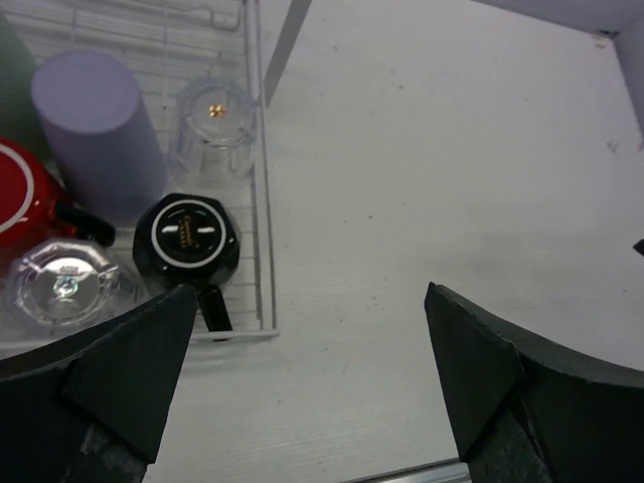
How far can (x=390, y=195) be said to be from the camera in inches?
20.13

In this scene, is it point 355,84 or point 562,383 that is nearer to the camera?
point 562,383

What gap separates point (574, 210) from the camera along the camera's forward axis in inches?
24.57

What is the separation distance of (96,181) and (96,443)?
25.2cm

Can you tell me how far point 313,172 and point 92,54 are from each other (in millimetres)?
270

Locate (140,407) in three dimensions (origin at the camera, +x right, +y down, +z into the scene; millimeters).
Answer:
(-51, 44, 104)

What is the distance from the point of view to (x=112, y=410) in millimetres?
91

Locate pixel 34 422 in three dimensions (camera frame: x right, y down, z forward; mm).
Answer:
(-52, 31, 69)

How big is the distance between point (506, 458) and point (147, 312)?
0.326 ft

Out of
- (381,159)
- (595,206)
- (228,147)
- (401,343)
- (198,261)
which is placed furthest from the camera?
(595,206)

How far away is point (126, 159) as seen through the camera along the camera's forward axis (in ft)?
0.909

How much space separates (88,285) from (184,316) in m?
0.159

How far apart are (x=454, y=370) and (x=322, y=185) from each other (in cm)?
38.2

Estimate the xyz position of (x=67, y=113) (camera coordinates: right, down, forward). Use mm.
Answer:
(-160, -81, 239)

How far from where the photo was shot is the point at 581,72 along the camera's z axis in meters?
0.733

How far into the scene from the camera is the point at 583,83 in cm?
72.8

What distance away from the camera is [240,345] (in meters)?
0.400

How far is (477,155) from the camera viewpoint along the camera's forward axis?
583 millimetres

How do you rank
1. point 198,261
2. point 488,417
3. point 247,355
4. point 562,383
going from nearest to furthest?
point 562,383
point 488,417
point 198,261
point 247,355

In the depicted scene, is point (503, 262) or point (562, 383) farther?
point (503, 262)

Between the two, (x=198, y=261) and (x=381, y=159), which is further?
(x=381, y=159)

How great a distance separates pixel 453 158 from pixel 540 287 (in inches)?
8.78

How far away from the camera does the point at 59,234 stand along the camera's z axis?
0.926 ft
